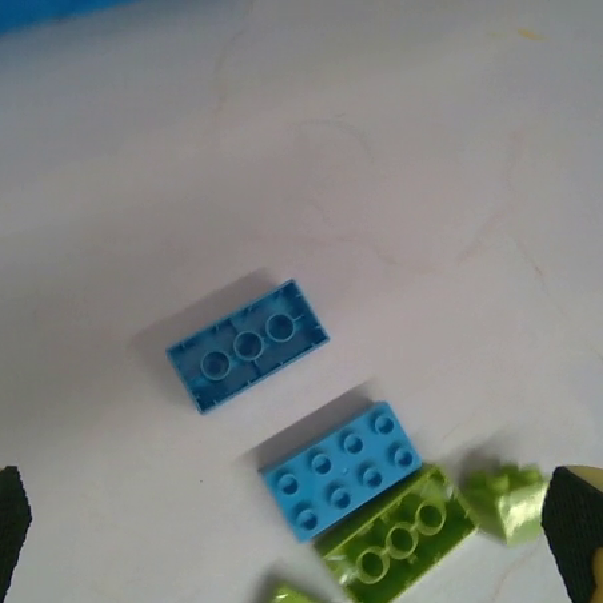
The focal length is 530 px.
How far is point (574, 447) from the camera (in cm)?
26.0
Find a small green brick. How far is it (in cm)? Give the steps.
Pixel: (398, 535)
Edges: (339, 582), (458, 492)
Span in the image = sqrt((458 - 339)^2 + (582 - 492)^2) = 149 px
True span: about 6.3 cm
Depth = focal length * true span / span in the image = 530 * 6.3 / 149 = 22.4 cm
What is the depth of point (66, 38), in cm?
26.4
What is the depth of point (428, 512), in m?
0.23
